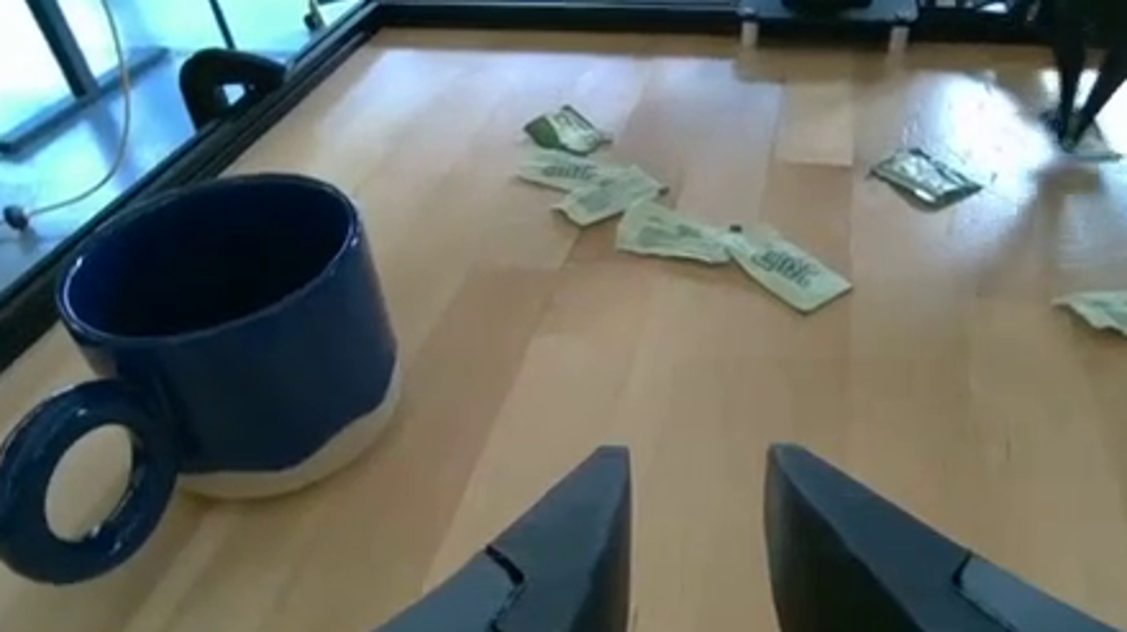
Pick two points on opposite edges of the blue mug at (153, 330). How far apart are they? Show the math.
Physical span ~ 11.2 cm
Edges: (108, 225), (225, 495)
Apparent span = sqrt((225 - 108)**2 + (495 - 225)**2) = 294 px
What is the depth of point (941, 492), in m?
0.308
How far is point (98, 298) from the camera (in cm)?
30.3
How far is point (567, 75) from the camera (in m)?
0.610
